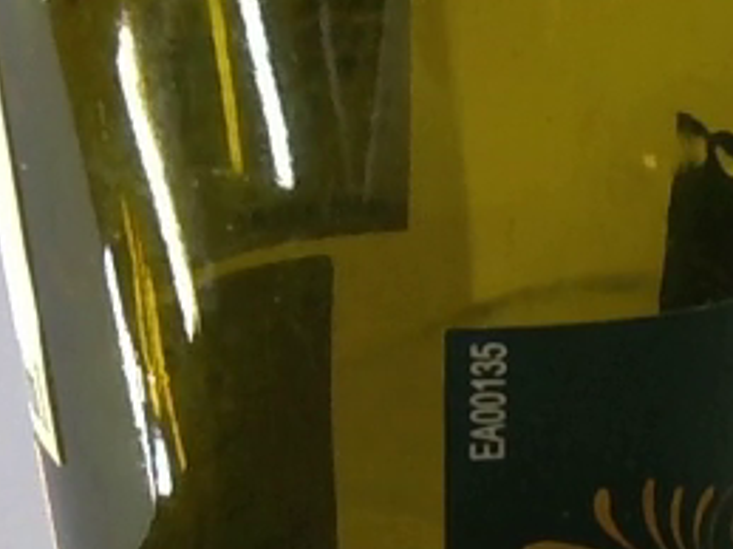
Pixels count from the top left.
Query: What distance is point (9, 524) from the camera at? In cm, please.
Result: About 64.4cm from the camera.
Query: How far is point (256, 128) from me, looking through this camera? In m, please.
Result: About 0.073m.
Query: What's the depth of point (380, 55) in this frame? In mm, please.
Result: Looks like 71mm.
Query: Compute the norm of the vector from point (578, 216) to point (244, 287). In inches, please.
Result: Roughly 0.9in in a straight line.
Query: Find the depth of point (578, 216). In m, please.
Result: Depth: 0.074m.
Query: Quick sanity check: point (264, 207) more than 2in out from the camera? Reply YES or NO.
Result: YES.
